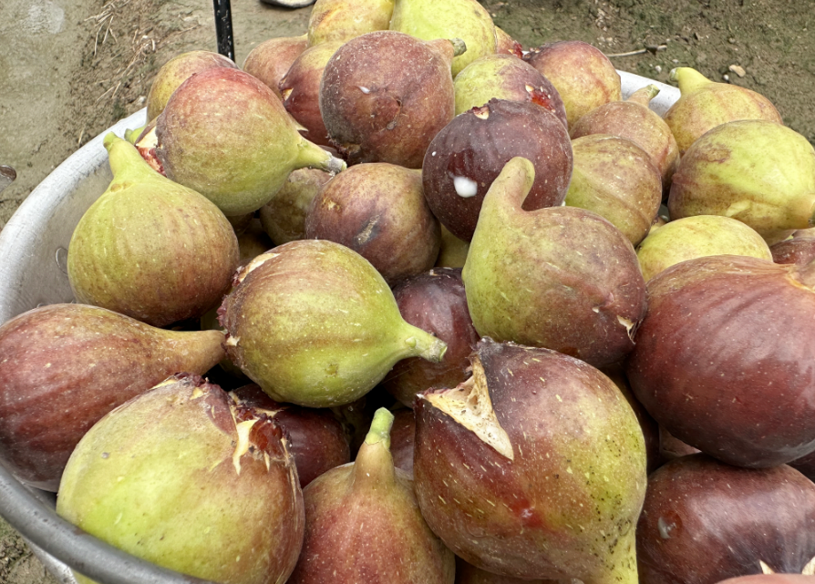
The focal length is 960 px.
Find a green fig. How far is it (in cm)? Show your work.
Pixel: (318, 325)
Opposite edges: (223, 302), (442, 354)
Apparent span = √((442 − 223)² + (354 − 302)²) = 225 px
Physical span ≈ 5.6 cm
Depth = focal length × physical span ÷ apparent span = 960 × 5.6 ÷ 225 = 23.9 cm
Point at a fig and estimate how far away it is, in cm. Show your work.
Pixel: (531, 467)
Opposite edges: (459, 385), (635, 582)
Apparent span = √((635 − 459)² + (582 − 385)²) = 264 px
Physical span ≈ 5.7 cm
Depth = focal length × physical span ÷ apparent span = 960 × 5.7 ÷ 264 = 20.7 cm
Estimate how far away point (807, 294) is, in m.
0.22
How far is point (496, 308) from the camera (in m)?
0.24
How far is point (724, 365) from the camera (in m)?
0.22
